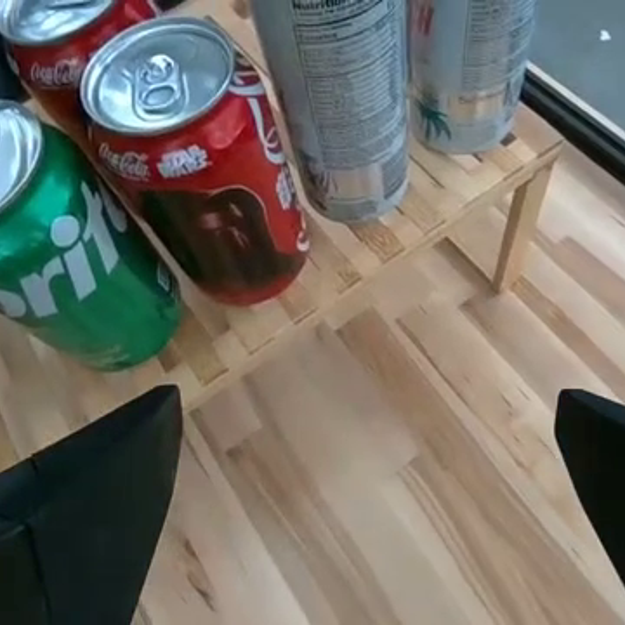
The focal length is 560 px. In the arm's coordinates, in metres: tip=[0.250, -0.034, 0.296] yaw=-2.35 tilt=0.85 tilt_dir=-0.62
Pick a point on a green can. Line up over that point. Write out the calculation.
Green can: pixel (44, 245)
Going straight down, the gripper lands at: (427, 546)
Gap right in the picture ≈ -0.113 m
Gap up in the picture ≈ 0.071 m
Picture right, in the arm's axes = (cos(yaw), sin(yaw)) = (cos(-2.35), sin(-2.35)) = (-0.703, -0.711)
Picture up, in the arm's axes = (-sin(yaw), cos(yaw)) = (0.711, -0.703)
Move = gap right × picture right + gap up × picture up = -0.113 × (-0.703, -0.711) + 0.071 × (0.711, -0.703) = (0.130, 0.030) m
Goal = tip + move = (0.250, -0.034) + (0.130, 0.030) = (0.380, -0.004) m
Length of the move = √(0.130² + 0.030²) = 0.133 m
Lined up before moving (within 0.02 m)? 0.133 ≥ 0.02, so no
